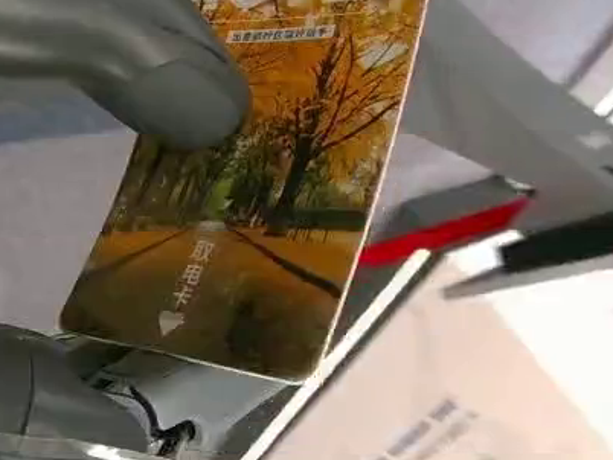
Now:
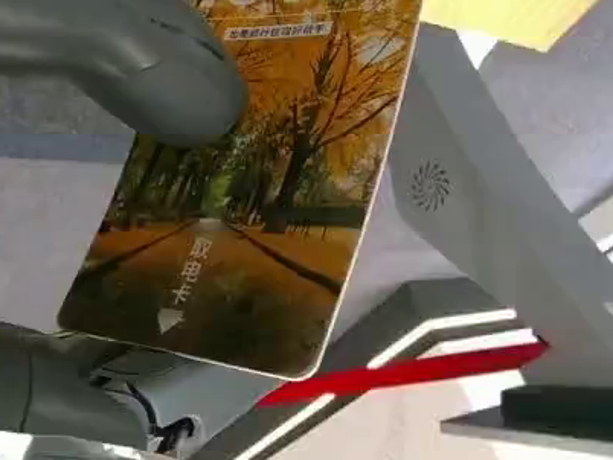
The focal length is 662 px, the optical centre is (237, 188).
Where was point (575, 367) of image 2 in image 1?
[562, 204]
